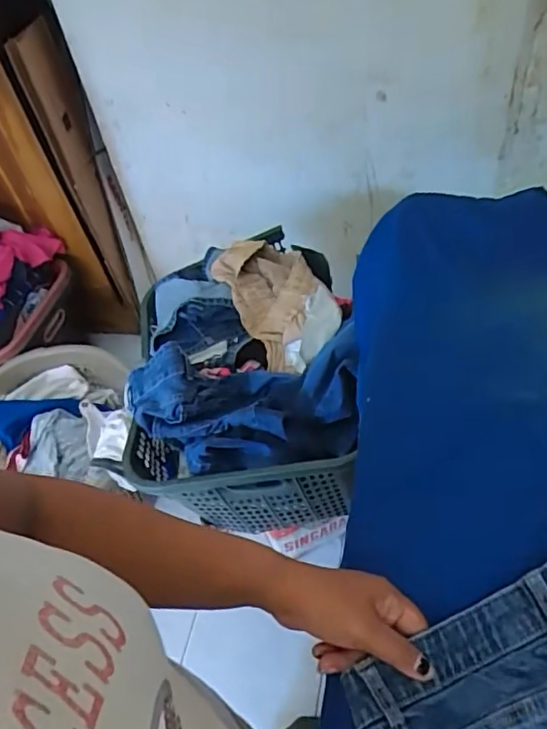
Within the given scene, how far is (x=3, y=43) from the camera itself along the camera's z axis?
1449mm

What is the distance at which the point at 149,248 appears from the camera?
6.506 ft

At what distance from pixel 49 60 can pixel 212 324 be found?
101.3 centimetres

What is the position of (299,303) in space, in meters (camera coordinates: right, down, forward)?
(0.049, -0.115, 1.051)

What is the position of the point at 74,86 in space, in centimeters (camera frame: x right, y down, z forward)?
(-57.9, -81.0, 162.7)

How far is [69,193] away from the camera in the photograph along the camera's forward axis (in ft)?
5.516

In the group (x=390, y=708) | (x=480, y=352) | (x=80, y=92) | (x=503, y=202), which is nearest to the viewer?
(x=390, y=708)

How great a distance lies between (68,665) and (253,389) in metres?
0.795

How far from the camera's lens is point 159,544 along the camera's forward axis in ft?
1.354

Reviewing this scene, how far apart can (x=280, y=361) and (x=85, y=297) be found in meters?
1.176

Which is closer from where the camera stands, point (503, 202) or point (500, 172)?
point (503, 202)

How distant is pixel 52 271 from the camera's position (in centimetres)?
176.6

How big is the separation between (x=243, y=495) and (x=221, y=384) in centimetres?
20.4

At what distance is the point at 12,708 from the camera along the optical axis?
0.170 metres

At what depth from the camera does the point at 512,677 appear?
406 millimetres

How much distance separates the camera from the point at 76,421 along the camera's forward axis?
1389 mm

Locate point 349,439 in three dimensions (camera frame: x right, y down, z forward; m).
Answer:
(0.118, 0.116, 0.865)

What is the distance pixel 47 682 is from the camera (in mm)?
187

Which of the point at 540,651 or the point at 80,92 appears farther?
the point at 80,92

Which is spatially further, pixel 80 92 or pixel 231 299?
pixel 80 92

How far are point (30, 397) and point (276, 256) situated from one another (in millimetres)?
782

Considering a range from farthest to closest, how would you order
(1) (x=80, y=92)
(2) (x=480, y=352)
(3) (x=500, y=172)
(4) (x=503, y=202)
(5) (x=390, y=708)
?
(1) (x=80, y=92), (3) (x=500, y=172), (4) (x=503, y=202), (2) (x=480, y=352), (5) (x=390, y=708)

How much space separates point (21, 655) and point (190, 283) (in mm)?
1071
